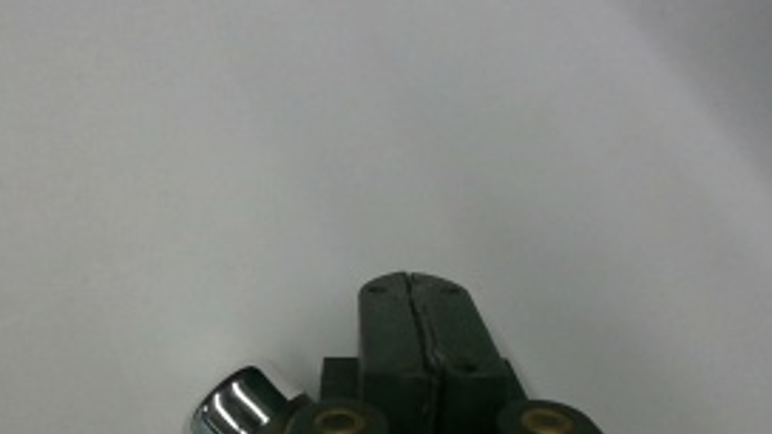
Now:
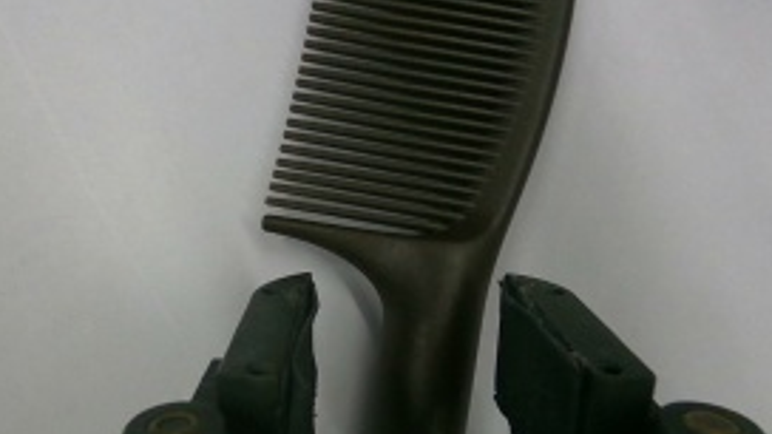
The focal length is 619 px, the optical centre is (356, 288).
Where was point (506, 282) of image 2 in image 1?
on the gripper
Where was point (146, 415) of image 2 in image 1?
on the gripper
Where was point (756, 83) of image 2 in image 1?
out of view
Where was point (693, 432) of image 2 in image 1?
on the gripper
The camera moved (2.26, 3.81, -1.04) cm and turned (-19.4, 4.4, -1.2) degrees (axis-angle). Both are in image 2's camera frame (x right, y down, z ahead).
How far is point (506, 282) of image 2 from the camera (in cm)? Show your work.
Same point in image 1: it moves with the camera, so can't triangulate
Depth by eye ~ 9.8 cm
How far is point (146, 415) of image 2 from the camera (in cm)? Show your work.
Same point in image 1: it moves with the camera, so can't triangulate
Depth by eye ~ 7.0 cm
